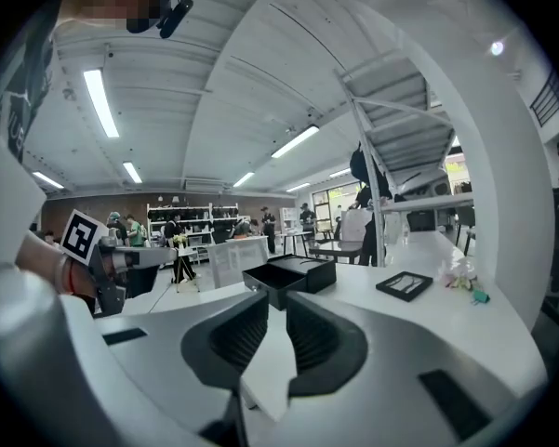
1. Camera distance of the spot at [405, 243]? (in m) Digits only.
1.29
2. Could you estimate how far the spot at [159, 166] is from the camera? (in m) Digits only.
2.91
3. How far does the camera sit from the spot at [309, 262]? (in m) Digits only.
0.52
4. Which one's further back, the spot at [173, 151] or the spot at [272, 197]?
spot at [272, 197]
